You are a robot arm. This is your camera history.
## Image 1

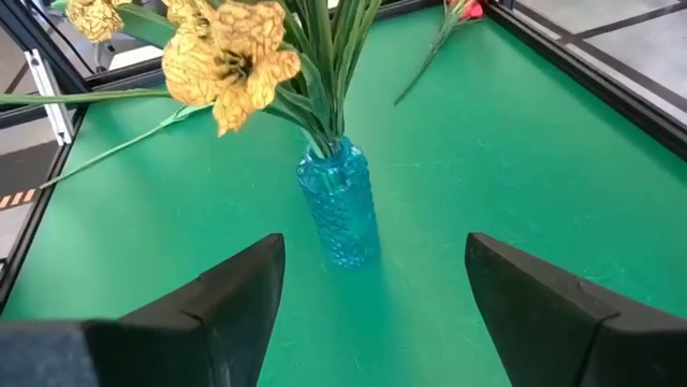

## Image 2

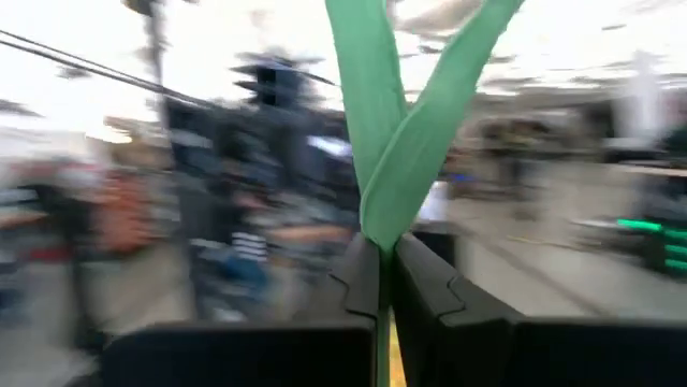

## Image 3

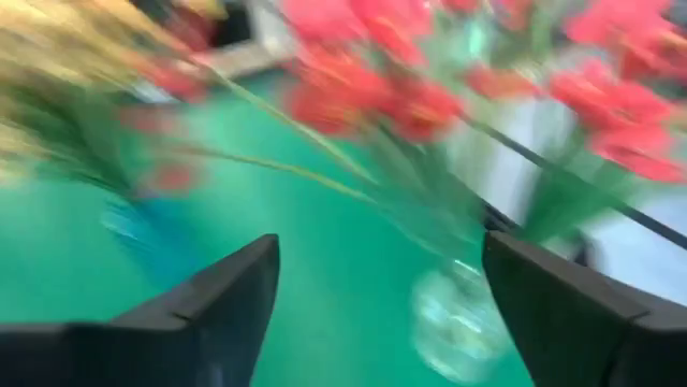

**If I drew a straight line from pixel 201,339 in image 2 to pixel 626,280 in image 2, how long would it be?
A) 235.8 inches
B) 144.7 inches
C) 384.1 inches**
B)

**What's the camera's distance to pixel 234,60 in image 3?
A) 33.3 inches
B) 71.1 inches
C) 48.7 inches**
A)

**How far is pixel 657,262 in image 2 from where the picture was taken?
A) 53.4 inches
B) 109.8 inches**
B)

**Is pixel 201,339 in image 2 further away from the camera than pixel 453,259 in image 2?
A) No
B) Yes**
A)

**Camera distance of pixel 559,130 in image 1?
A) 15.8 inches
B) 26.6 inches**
A)

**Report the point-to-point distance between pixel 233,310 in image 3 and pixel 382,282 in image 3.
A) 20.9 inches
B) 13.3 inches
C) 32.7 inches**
B)

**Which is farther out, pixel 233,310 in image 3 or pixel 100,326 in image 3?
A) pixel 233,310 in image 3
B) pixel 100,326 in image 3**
A)

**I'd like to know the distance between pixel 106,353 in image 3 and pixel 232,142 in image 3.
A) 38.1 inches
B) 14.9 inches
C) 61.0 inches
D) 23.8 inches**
D)

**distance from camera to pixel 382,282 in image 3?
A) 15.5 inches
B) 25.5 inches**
A)

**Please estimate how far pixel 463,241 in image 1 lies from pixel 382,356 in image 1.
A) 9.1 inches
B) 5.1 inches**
B)

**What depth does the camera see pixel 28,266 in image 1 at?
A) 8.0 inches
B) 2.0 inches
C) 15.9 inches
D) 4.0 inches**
C)

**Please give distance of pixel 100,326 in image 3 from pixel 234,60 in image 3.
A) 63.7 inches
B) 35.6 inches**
B)

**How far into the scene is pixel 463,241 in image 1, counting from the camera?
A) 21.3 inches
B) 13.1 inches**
B)

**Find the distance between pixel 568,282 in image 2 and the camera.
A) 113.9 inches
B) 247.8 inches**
A)

